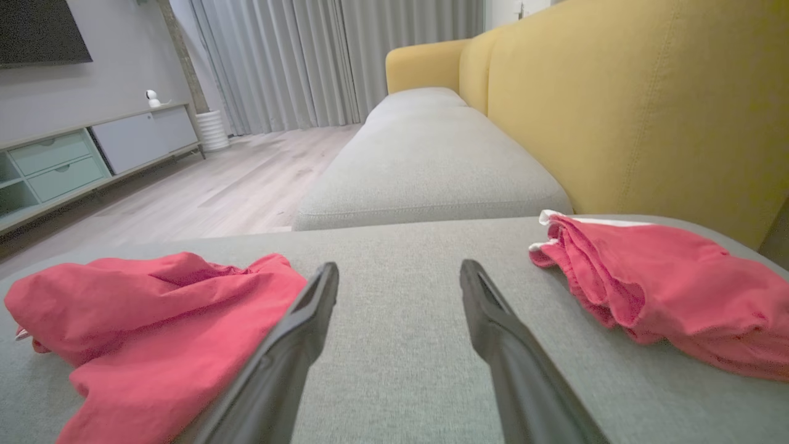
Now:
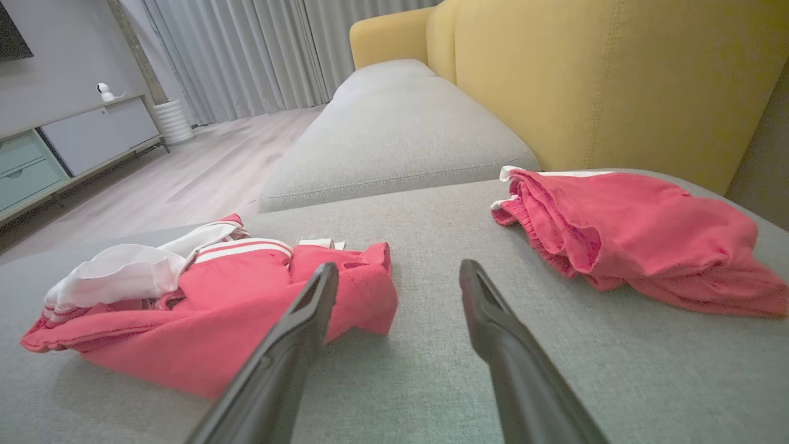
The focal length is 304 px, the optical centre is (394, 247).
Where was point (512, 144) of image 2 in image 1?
[544, 182]
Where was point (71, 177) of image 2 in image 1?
[113, 175]
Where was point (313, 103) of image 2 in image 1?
[344, 122]
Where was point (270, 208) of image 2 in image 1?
[306, 225]
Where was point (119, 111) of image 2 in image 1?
[164, 117]
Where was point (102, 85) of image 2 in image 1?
[151, 92]
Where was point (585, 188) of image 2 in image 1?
[624, 239]
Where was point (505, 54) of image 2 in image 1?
[540, 93]
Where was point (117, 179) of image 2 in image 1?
[154, 180]
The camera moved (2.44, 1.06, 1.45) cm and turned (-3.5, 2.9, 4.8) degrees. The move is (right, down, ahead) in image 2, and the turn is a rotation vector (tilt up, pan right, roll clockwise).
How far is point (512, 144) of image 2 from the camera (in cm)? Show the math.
In image 1: (544, 182)
Lens distortion: small
Corrected for the turn = (544, 182) rotated by (3.5, -2.9, -4.8) degrees = (521, 152)
Disparity in x = 521 - 512 = 9 px, too small to triangulate
Depth: about 57.5 cm
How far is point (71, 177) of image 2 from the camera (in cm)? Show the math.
In image 1: (113, 175)
Lens distortion: too large to triangulate
Depth: about 176.8 cm
